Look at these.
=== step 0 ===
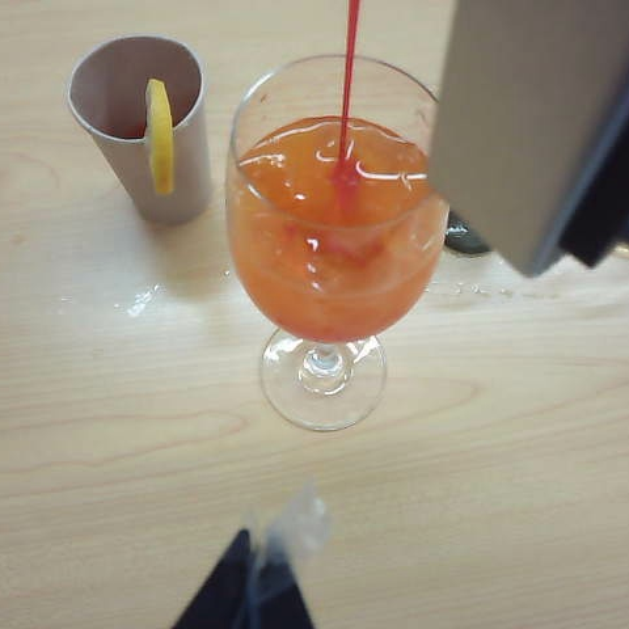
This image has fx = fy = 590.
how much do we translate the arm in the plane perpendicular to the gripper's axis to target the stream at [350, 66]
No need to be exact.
right 2 centimeters, then up 6 centimeters

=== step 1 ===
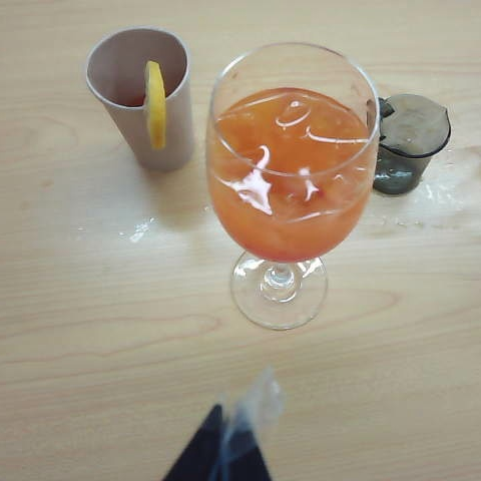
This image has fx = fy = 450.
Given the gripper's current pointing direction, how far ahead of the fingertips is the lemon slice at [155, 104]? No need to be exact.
roughly 22 centimeters

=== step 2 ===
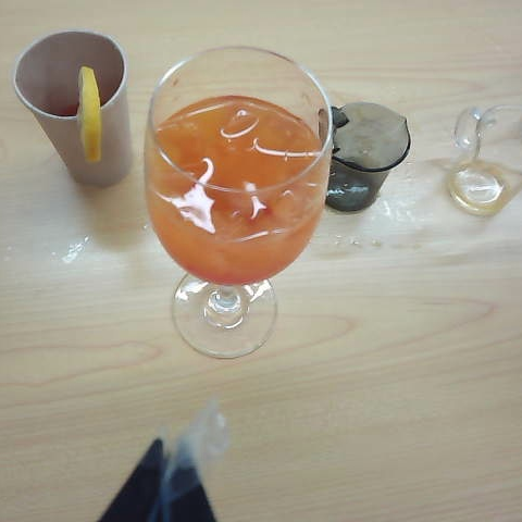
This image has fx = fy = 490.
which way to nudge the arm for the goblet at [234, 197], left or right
right

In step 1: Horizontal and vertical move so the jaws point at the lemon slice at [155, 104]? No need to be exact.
left 6 centimeters, then up 2 centimeters

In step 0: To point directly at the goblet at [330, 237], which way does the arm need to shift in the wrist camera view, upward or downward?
up

